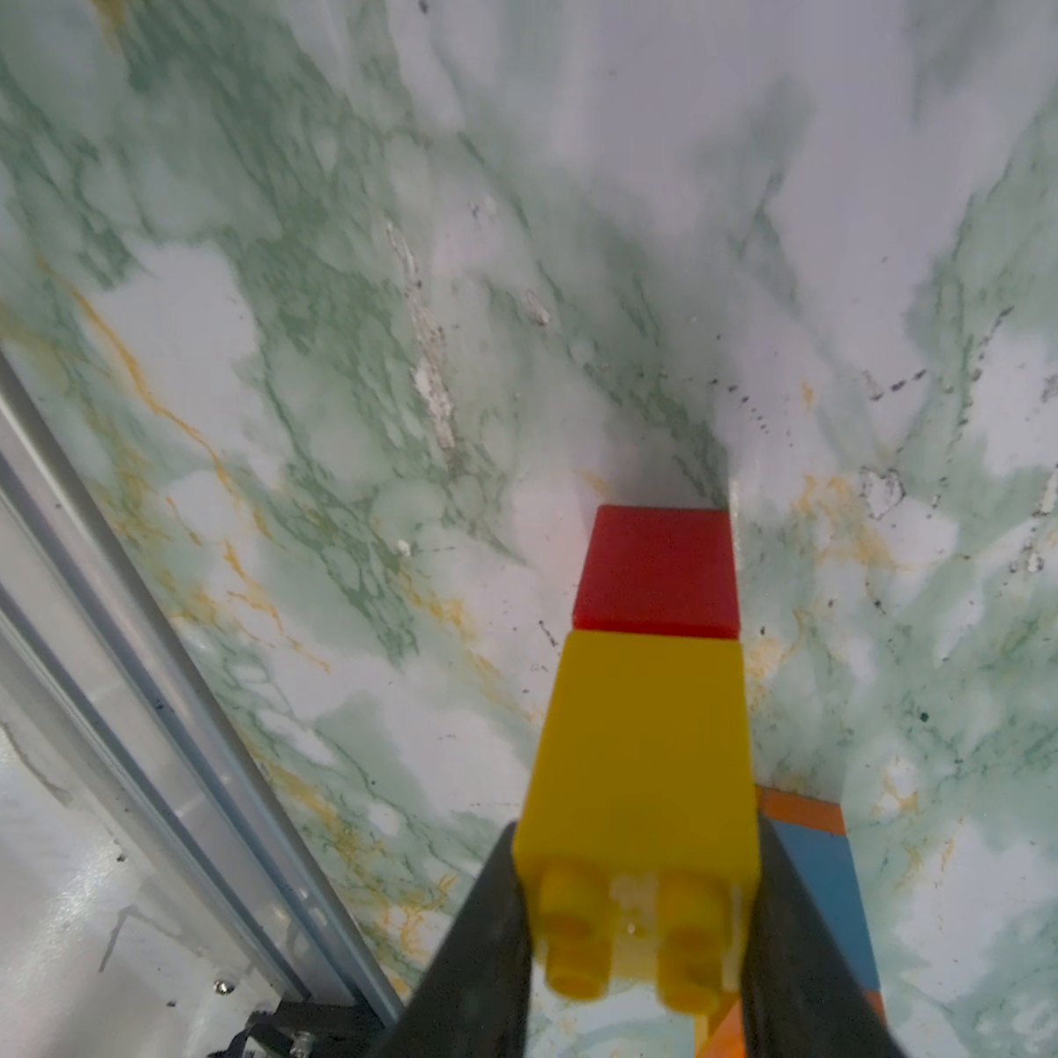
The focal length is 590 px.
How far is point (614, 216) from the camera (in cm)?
11.2
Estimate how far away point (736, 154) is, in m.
0.11
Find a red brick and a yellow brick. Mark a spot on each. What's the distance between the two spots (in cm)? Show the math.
Red brick: at (658, 573), depth ≈ 12.0 cm
Yellow brick: at (643, 761), depth ≈ 8.6 cm
Offset across the image ≈ 2.3 cm
Depth offset = 12.0 − 8.6 = 3.4 cm
Straight-line distance = √(offset across the image² + depth offset²) = √(2.3² + 3.4²) = 4.1 cm
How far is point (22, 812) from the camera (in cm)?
23.3
